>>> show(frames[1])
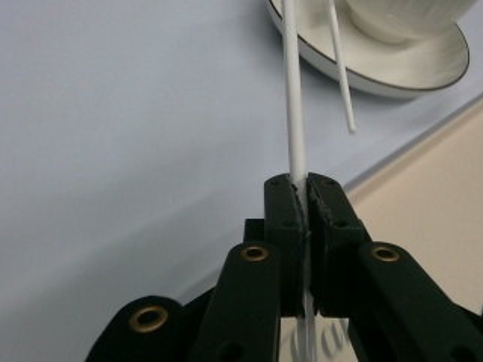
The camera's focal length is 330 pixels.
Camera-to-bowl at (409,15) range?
22.9 cm
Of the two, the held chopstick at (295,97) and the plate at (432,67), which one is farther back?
The plate
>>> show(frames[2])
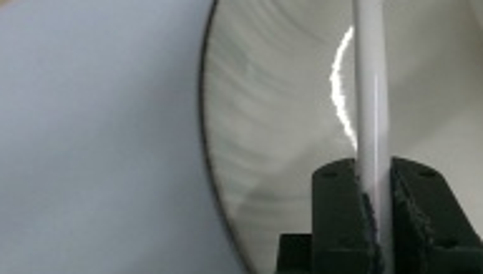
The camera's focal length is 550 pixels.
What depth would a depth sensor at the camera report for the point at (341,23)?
15.9 cm
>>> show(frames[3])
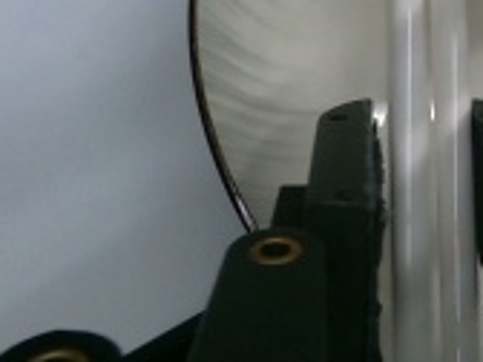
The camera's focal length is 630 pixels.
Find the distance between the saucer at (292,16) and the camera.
13.5 cm
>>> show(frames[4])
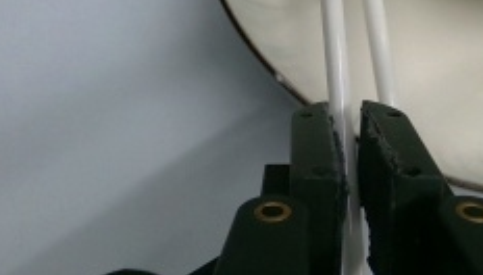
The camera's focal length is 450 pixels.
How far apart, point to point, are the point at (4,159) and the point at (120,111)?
3.4 cm
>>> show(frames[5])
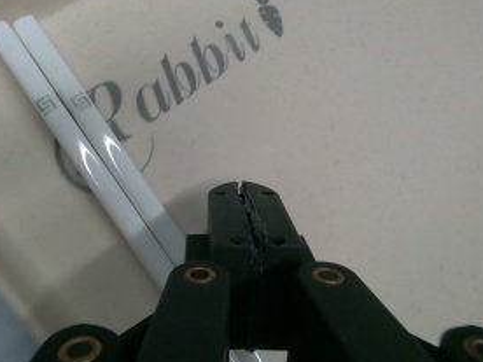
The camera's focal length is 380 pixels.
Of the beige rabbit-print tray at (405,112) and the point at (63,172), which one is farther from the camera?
The beige rabbit-print tray at (405,112)
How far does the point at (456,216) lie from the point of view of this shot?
14.6 cm
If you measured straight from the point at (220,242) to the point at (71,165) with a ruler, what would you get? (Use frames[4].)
5.0 cm
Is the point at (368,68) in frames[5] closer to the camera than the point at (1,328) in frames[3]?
No
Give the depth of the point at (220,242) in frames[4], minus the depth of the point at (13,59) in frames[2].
-3.3 cm
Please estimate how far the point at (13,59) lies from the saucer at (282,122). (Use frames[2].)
8.2 cm
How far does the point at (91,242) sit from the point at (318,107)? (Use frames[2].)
6.8 cm
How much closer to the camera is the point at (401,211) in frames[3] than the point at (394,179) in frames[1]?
12.3 cm
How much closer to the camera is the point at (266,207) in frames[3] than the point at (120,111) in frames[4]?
4.4 cm
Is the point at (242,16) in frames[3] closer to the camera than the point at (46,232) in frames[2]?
Yes
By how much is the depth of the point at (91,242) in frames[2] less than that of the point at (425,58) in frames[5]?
2.5 cm
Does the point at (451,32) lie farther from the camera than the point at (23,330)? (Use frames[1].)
Yes
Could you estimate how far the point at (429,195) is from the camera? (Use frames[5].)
14.6 cm
